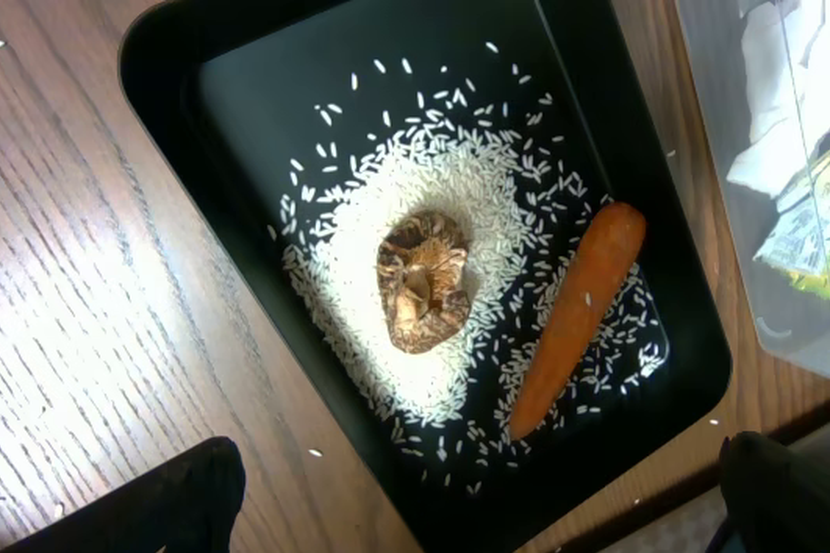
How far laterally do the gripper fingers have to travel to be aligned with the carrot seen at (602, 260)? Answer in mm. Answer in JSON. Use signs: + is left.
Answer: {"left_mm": -60}
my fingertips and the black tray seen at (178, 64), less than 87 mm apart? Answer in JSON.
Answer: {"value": false}
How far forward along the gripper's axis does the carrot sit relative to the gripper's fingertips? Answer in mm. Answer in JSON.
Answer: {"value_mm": 161}
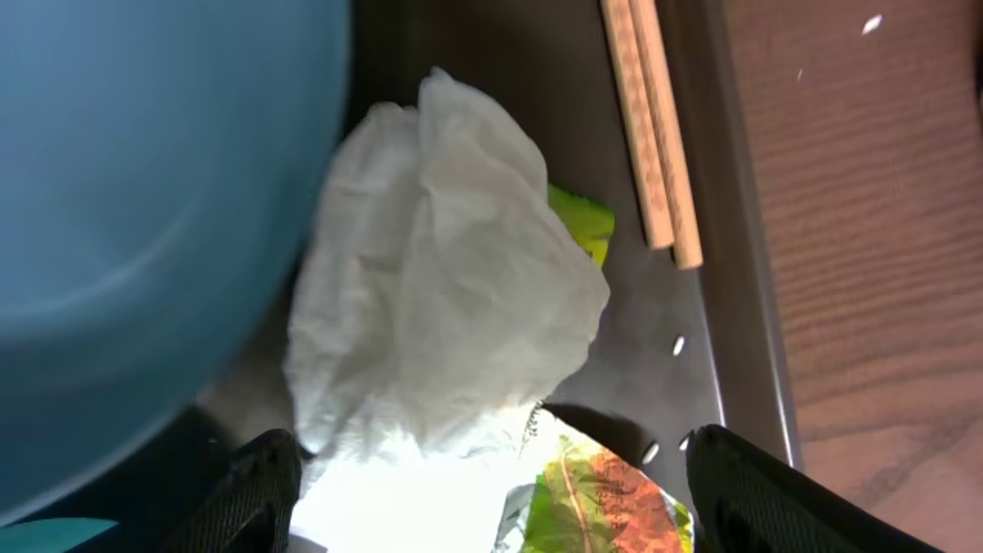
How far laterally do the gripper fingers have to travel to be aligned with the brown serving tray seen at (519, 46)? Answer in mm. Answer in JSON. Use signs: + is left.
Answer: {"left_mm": -8}
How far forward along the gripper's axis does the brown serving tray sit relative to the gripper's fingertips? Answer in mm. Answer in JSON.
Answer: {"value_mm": 92}
